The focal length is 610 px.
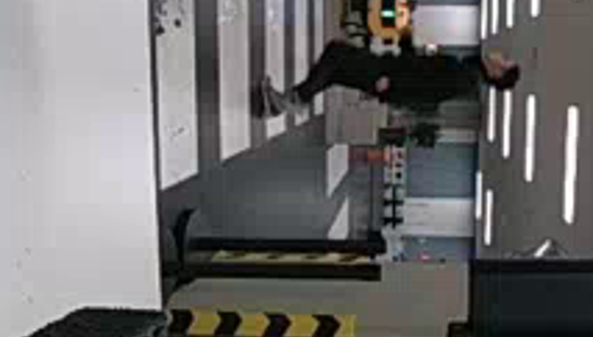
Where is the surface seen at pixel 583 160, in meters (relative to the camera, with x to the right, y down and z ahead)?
(2.864, -0.076, 5.698)

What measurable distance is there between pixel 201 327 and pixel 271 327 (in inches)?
10.50

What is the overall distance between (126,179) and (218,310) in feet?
6.373

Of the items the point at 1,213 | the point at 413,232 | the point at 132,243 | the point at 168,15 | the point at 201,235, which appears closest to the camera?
the point at 1,213

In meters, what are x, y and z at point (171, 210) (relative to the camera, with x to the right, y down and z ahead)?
(-0.506, 0.170, 2.638)

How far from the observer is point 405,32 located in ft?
23.445

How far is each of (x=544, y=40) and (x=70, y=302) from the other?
7976 mm

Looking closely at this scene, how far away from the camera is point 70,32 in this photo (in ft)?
1.673

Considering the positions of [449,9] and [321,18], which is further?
[449,9]

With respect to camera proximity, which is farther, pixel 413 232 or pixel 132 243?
pixel 413 232

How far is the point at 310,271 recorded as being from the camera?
2.315 m

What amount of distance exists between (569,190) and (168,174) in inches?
190.67

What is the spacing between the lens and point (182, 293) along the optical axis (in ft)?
8.656

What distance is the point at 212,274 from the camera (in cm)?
238.9

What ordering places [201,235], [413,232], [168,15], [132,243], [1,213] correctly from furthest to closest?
[413,232], [201,235], [168,15], [132,243], [1,213]

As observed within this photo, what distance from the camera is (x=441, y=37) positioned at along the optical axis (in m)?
9.941

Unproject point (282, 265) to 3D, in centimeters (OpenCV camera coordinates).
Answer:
(-4.2, 36.6, 234.7)

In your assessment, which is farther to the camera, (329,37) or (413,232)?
(413,232)

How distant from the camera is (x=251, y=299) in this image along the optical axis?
255.7 cm

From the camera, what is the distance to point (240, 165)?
3.587 metres

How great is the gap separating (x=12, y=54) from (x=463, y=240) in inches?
438.50

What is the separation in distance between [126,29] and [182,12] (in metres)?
2.165

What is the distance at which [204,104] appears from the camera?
2.972m
